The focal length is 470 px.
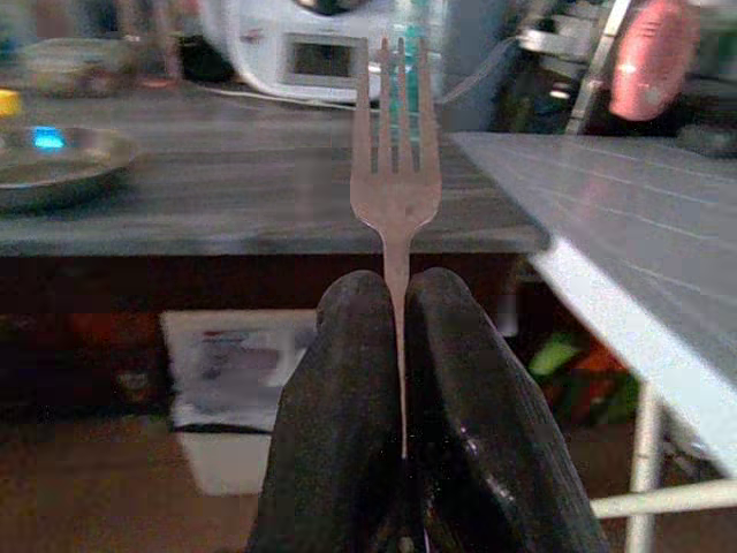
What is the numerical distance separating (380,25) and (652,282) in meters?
0.555

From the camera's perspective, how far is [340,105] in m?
0.713

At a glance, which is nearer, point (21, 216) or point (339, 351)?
point (339, 351)

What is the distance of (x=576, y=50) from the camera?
0.714m

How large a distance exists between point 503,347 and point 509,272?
0.332m

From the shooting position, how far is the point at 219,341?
0.923m

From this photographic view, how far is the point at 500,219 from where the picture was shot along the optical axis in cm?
42.1

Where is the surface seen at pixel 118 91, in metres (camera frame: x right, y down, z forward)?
(-0.371, -0.263, 0.688)

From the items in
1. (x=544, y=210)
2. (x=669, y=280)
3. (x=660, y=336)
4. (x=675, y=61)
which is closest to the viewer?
(x=660, y=336)

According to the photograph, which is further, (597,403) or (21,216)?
(597,403)

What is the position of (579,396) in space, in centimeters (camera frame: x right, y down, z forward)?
(42.8, 25.9, 94.8)

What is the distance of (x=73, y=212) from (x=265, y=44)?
1.422 feet

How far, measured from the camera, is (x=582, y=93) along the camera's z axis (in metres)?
0.703

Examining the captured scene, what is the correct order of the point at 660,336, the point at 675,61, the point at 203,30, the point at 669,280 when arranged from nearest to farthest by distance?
the point at 660,336
the point at 669,280
the point at 675,61
the point at 203,30

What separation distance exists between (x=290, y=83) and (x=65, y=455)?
0.890m

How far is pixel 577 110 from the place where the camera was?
719mm

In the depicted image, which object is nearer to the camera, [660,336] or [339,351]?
[339,351]

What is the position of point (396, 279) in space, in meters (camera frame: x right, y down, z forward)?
(0.006, 0.002, 0.107)

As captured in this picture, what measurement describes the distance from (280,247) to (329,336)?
11.40 inches

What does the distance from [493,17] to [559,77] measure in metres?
0.224

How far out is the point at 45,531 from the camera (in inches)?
33.45

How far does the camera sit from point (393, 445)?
61mm

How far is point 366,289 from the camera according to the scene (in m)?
0.085
